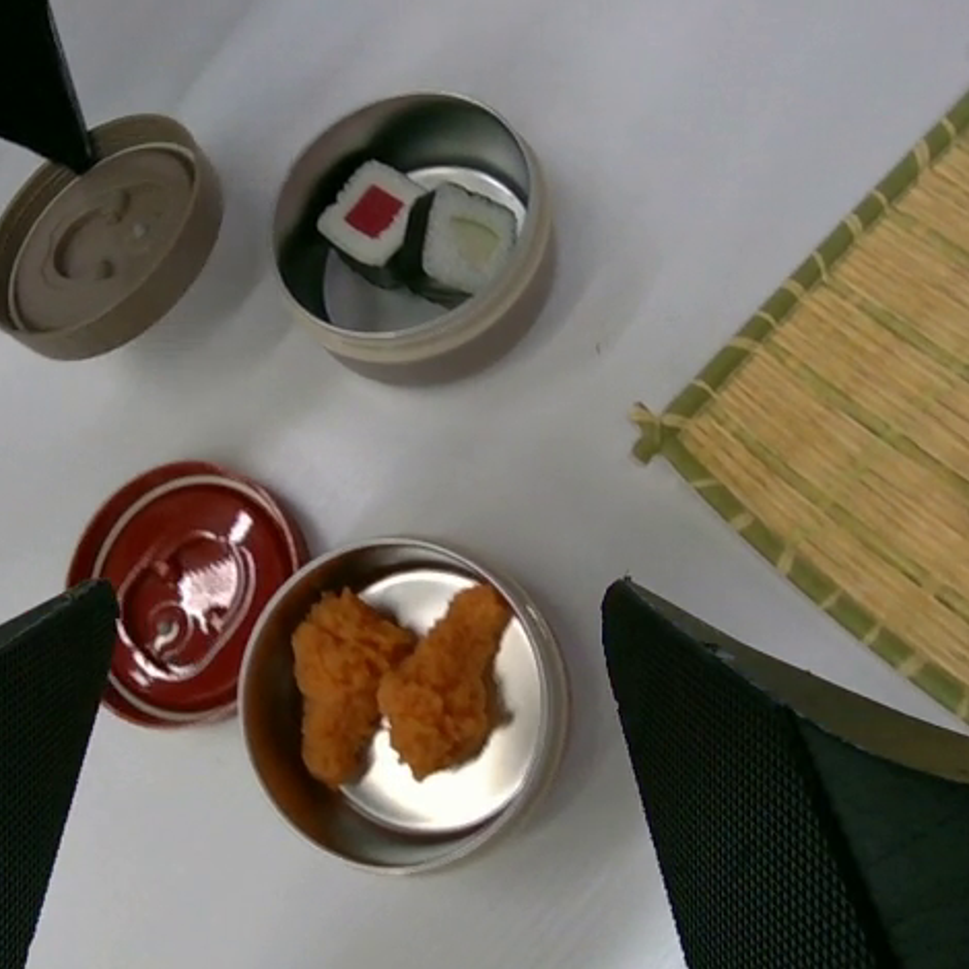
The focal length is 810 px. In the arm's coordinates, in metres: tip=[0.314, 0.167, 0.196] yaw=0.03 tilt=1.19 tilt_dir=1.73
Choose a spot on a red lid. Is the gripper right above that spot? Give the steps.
Red lid: at (186, 586)
Where the gripper would land: (503, 663)
Error right in the picture ≈ -0.141 m
Error up in the picture ≈ 0.038 m
Picture right, in the arm's axes = (cos(yaw), sin(yaw)) = (cos(0.03), sin(0.03)) = (1.000, 0.030)
Picture up, in the arm's axes = (-sin(yaw), cos(yaw)) = (-0.030, 1.000)
Move = error right × picture right + error up × picture up = -0.141 × (1.000, 0.030) + 0.038 × (-0.030, 1.000) = (-0.142, 0.034) m
Target = tip + move = (0.314, 0.167) + (-0.142, 0.034) = (0.172, 0.201) m
Distance to move = √((-0.142)² + 0.034²) = 0.146 m
Lined up (within 0.02 m)? 0.146 ≥ 0.02, so no
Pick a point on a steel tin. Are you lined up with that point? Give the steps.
Steel tin: at (545, 753)
Where the gripper would land: (503, 663)
Error right in the picture ≈ 0.018 m
Error up in the picture ≈ -0.031 m
Picture right, in the arm's axes = (cos(yaw), sin(yaw)) = (cos(0.03), sin(0.03)) = (1.000, 0.030)
Picture up, in the arm's axes = (-sin(yaw), cos(yaw)) = (-0.030, 1.000)
Move = error right × picture right + error up × picture up = 0.018 × (1.000, 0.030) + (-0.031) × (-0.030, 1.000) = (0.019, -0.030) m
Target = tip + move = (0.314, 0.167) + (0.019, -0.030) = (0.333, 0.137) m
Distance to move = √(0.019² + (-0.030)²) = 0.036 m
Lined up (within 0.02 m)? 0.036 ≥ 0.02, so no
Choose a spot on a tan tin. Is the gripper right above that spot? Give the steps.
Tan tin: at (518, 293)
Where the gripper would land: (503, 663)
Error right in the picture ≈ 0.018 m
Error up in the picture ≈ 0.136 m
Picture right, in the arm's axes = (cos(yaw), sin(yaw)) = (cos(0.03), sin(0.03)) = (1.000, 0.030)
Picture up, in the arm's axes = (-sin(yaw), cos(yaw)) = (-0.030, 1.000)
Move = error right × picture right + error up × picture up = 0.018 × (1.000, 0.030) + 0.136 × (-0.030, 1.000) = (0.014, 0.137) m
Target = tip + move = (0.314, 0.167) + (0.014, 0.137) = (0.328, 0.304) m
Distance to move = √(0.014² + 0.137²) = 0.138 m
Lined up (within 0.02 m)? 0.138 ≥ 0.02, so no
